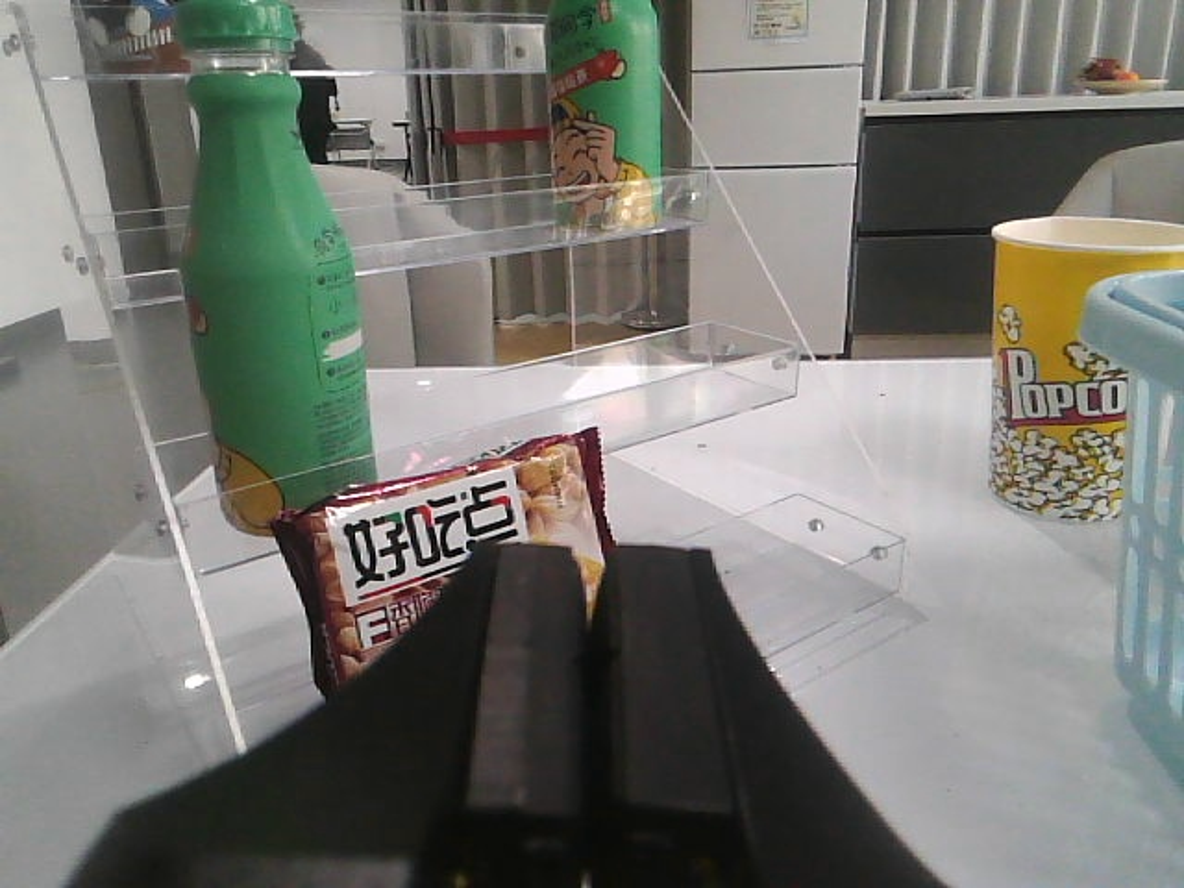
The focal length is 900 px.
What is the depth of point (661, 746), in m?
0.07
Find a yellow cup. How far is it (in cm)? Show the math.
Pixel: (1059, 406)
Edge pixels: (1085, 520), (1088, 219)
Span in the image = √((1088 − 1085)² + (520 − 219)²) = 301 px
True span ≈ 19.6 cm
Distance from the camera = focal length × true span / span in the image = 900 × 19.6 / 301 = 58.6 cm
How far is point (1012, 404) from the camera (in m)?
0.58
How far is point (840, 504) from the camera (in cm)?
62.0
